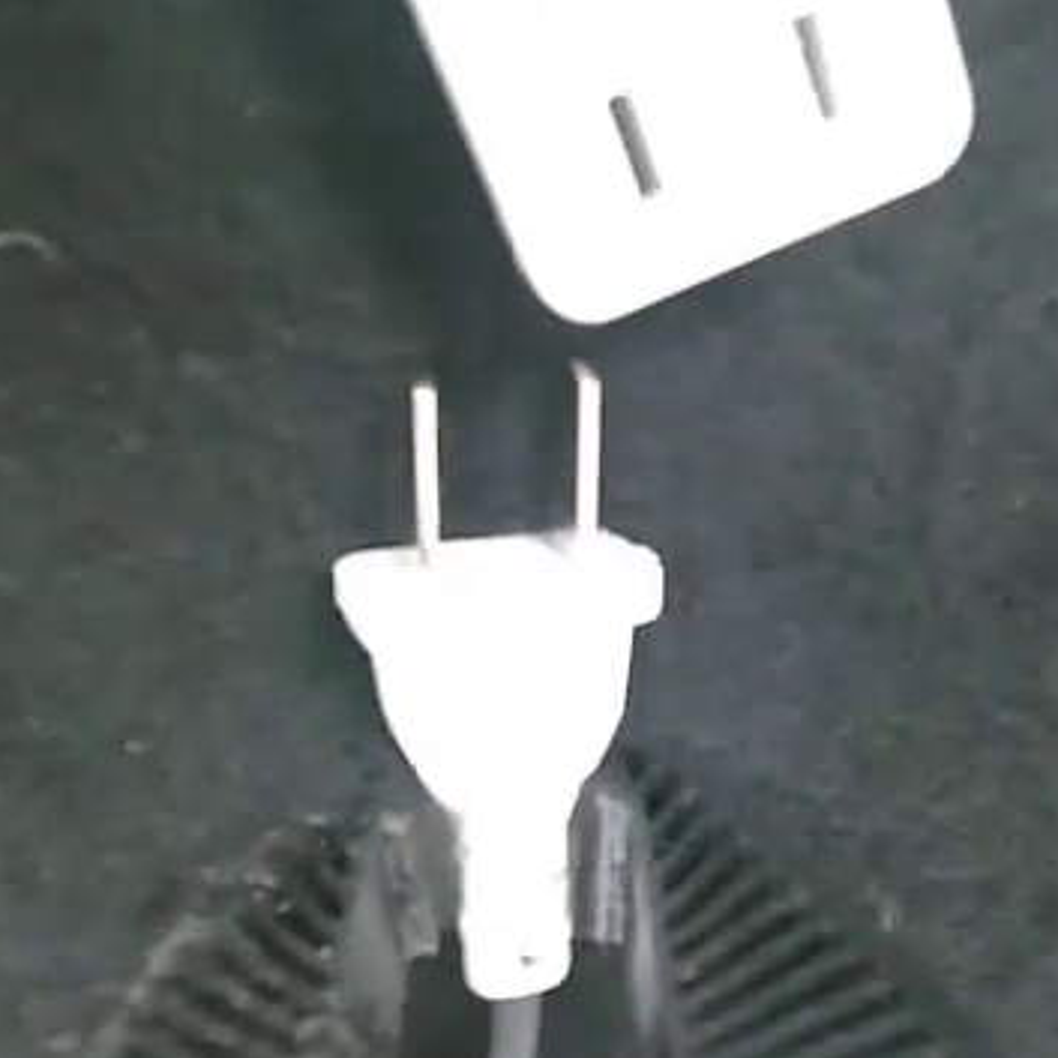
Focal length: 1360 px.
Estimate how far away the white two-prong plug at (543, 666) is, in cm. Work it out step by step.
Real size ≈ 2.2 cm
Opposite edges: (385, 720), (632, 636)
Apparent size = √((632 − 385)² + (720 − 636)²) = 261 px
Distance from the camera = focal length × real size ÷ apparent size = 1360 × 2.2 ÷ 261 = 11.5 cm
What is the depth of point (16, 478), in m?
0.108
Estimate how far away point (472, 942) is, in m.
0.120
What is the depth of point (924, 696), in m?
0.124
